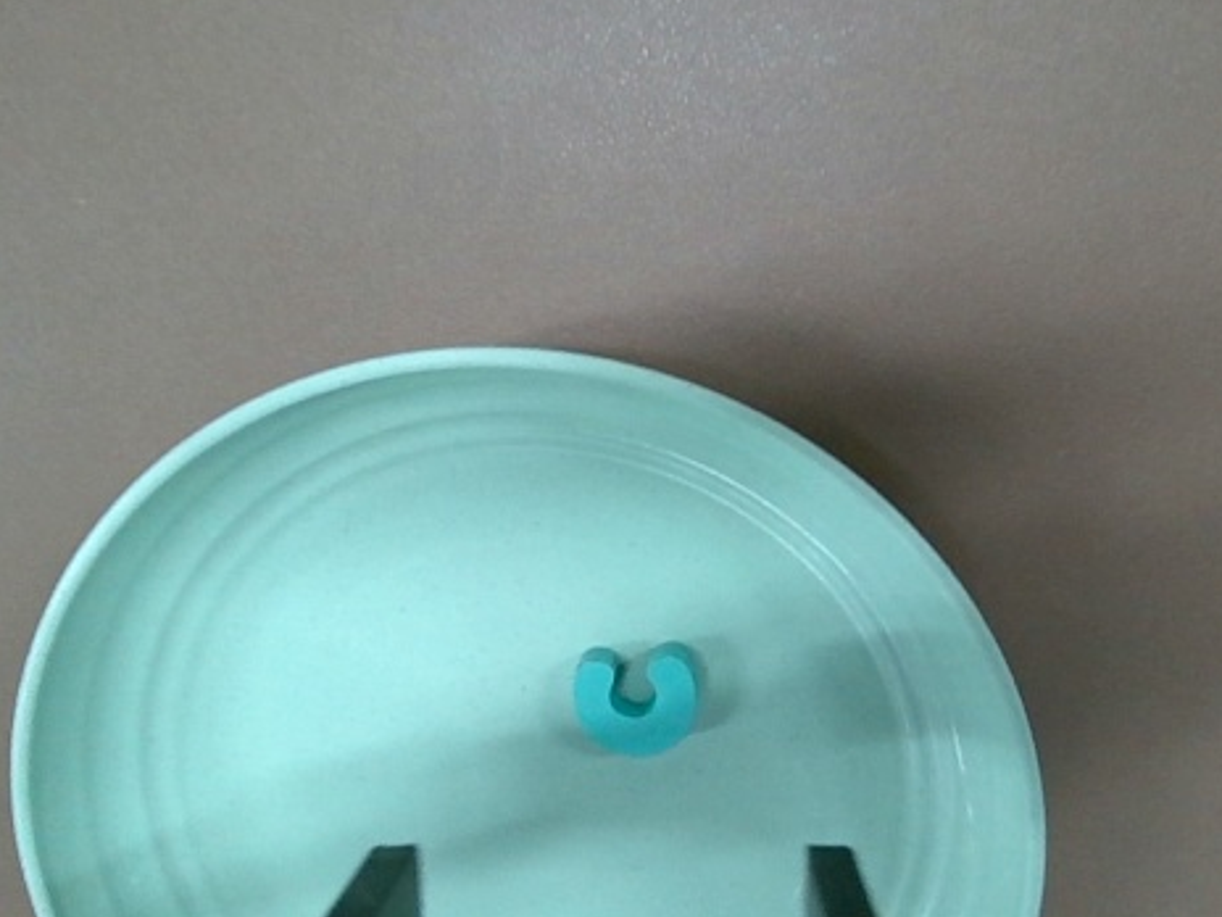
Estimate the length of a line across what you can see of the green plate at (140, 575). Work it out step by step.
Physical size ≈ 18.9 cm
Opposite edges: (14, 737), (1031, 737)
Size in the image = 1031 - 14 = 1017 px
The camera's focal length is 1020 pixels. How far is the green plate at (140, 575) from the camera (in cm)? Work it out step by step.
Distance = focal length × physical size / size in the image = 1020 × 18.9 / 1017 = 19.0 cm
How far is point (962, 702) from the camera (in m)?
0.19
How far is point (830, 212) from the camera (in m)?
0.18
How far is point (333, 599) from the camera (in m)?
0.20
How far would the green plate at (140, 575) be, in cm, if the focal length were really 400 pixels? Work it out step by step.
Distance = focal length × physical size / size in the image = 400 × 18.9 / 1017 = 7.4 cm
